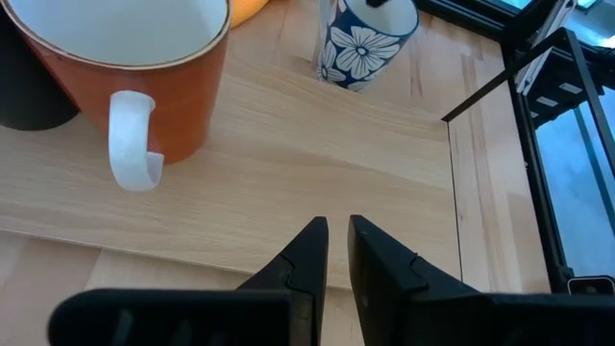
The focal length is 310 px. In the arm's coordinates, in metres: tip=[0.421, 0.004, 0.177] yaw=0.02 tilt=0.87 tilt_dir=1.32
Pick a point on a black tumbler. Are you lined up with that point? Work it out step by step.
Black tumbler: pixel (36, 109)
Where the gripper would land if lowered vertically: (268, 285)
Gap right in the picture ≈ -0.163 m
Gap up in the picture ≈ 0.096 m
Picture right, in the arm's axes = (cos(yaw), sin(yaw)) = (cos(0.02), sin(0.02)) = (1.000, 0.020)
Picture up, in the arm's axes = (-sin(yaw), cos(yaw)) = (-0.020, 1.000)
Move = gap right × picture right + gap up × picture up = -0.163 × (1.000, 0.020) + 0.096 × (-0.020, 1.000) = (-0.165, 0.093) m
Target = tip + move = (0.421, 0.004) + (-0.165, 0.093) = (0.256, 0.097) m
Distance to move = √((-0.165)² + 0.093²) = 0.189 m
Lined up (within 0.02 m)? 0.189 ≥ 0.02, so no
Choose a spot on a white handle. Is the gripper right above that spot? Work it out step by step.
White handle: pixel (137, 162)
Where the gripper would land if lowered vertically: (268, 285)
Gap right in the picture ≈ -0.079 m
Gap up in the picture ≈ 0.037 m
Picture right, in the arm's axes = (cos(yaw), sin(yaw)) = (cos(0.02), sin(0.02)) = (1.000, 0.020)
Picture up, in the arm's axes = (-sin(yaw), cos(yaw)) = (-0.020, 1.000)
Move = gap right × picture right + gap up × picture up = -0.079 × (1.000, 0.020) + 0.037 × (-0.020, 1.000) = (-0.080, 0.035) m
Target = tip + move = (0.421, 0.004) + (-0.080, 0.035) = (0.341, 0.039) m
Distance to move = √((-0.080)² + 0.035²) = 0.087 m
Lined up (within 0.02 m)? 0.087 ≥ 0.02, so no
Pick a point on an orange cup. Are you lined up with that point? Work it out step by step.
Orange cup: pixel (131, 53)
Where the gripper would land if lowered vertically: (268, 285)
Gap right in the picture ≈ -0.088 m
Gap up in the picture ≈ 0.078 m
Picture right, in the arm's axes = (cos(yaw), sin(yaw)) = (cos(0.02), sin(0.02)) = (1.000, 0.020)
Picture up, in the arm's axes = (-sin(yaw), cos(yaw)) = (-0.020, 1.000)
Move = gap right × picture right + gap up × picture up = -0.088 × (1.000, 0.020) + 0.078 × (-0.020, 1.000) = (-0.090, 0.076) m
Target = tip + move = (0.421, 0.004) + (-0.090, 0.076) = (0.331, 0.080) m
Distance to move = √((-0.090)² + 0.076²) = 0.118 m
Lined up (within 0.02 m)? 0.118 ≥ 0.02, so no
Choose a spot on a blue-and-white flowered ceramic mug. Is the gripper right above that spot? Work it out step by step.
Blue-and-white flowered ceramic mug: pixel (368, 32)
Where the gripper would land if lowered vertically: (268, 285)
Gap right in the picture ≈ 0.069 m
Gap up in the picture ≈ 0.221 m
Picture right, in the arm's axes = (cos(yaw), sin(yaw)) = (cos(0.02), sin(0.02)) = (1.000, 0.020)
Picture up, in the arm's axes = (-sin(yaw), cos(yaw)) = (-0.020, 1.000)
Move = gap right × picture right + gap up × picture up = 0.069 × (1.000, 0.020) + 0.221 × (-0.020, 1.000) = (0.065, 0.222) m
Target = tip + move = (0.421, 0.004) + (0.065, 0.222) = (0.486, 0.226) m
Distance to move = √(0.065² + 0.222²) = 0.231 m
Lined up (within 0.02 m)? 0.231 ≥ 0.02, so no
